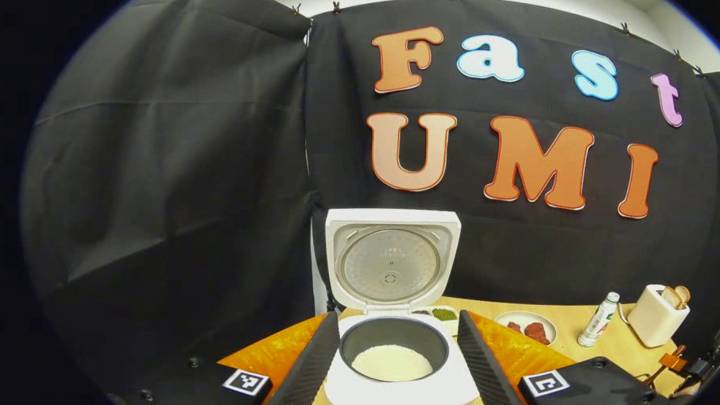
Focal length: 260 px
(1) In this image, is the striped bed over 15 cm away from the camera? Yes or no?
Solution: This image doesn't seem to have a striped bed in it.
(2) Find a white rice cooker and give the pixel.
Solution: column 398, row 393
